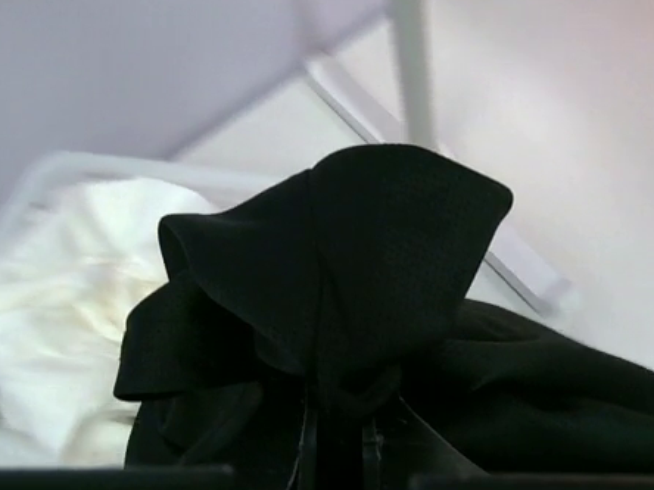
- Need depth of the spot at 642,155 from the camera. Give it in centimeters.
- 50.5 cm
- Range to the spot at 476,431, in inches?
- 4.5 in
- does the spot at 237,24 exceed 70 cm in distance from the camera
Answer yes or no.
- no
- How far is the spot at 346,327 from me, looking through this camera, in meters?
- 0.098 m
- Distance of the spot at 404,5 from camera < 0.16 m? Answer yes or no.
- no
